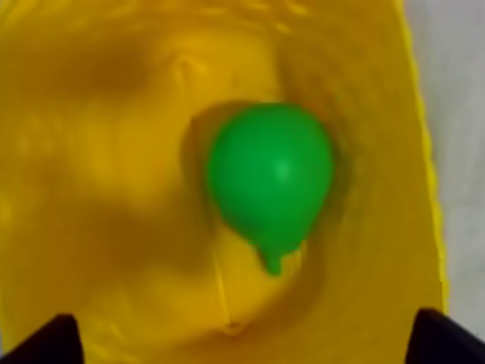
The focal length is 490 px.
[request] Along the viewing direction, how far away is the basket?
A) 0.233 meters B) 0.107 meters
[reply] A) 0.233 meters
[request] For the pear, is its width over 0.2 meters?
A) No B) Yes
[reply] A) No
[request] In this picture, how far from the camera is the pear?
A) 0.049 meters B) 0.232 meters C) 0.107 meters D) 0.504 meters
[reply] B) 0.232 meters
